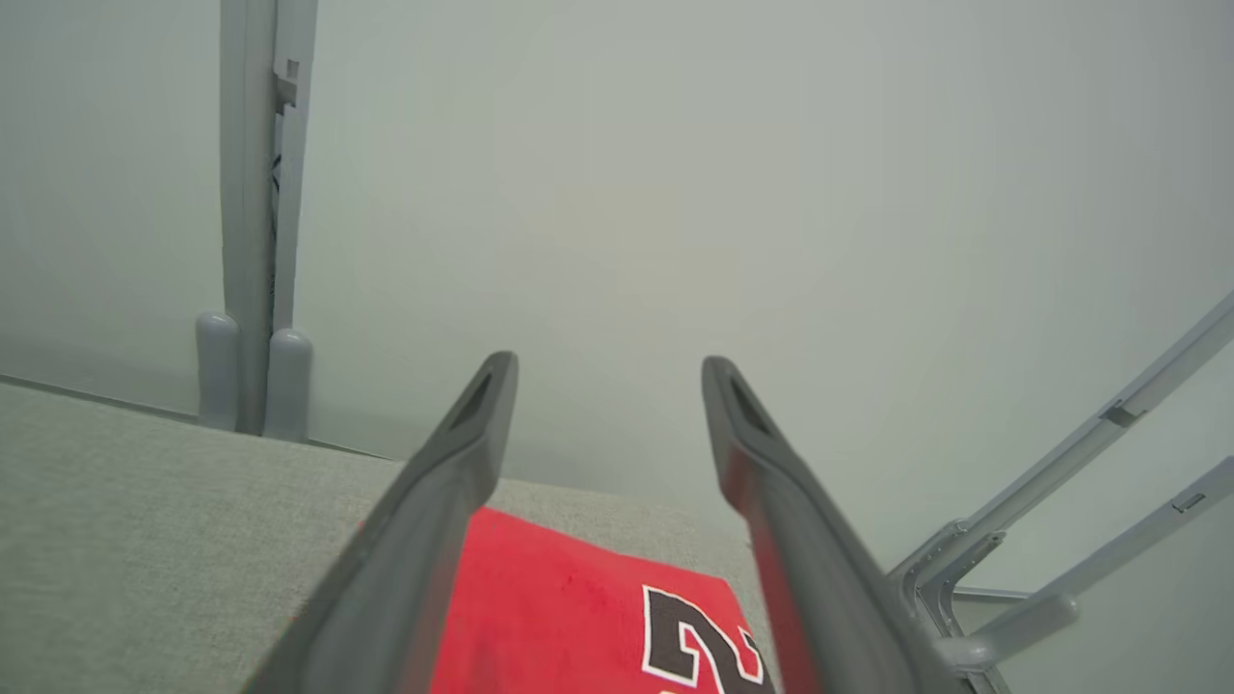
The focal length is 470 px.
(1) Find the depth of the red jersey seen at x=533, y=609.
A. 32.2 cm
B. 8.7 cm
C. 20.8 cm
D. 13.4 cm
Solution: C.
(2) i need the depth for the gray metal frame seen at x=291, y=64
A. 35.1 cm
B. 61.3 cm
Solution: A.
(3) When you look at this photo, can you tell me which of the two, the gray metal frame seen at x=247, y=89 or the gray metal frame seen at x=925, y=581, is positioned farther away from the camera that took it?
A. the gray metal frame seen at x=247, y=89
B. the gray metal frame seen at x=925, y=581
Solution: B.
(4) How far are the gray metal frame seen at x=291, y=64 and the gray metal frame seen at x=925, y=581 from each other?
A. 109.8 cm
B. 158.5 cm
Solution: A.
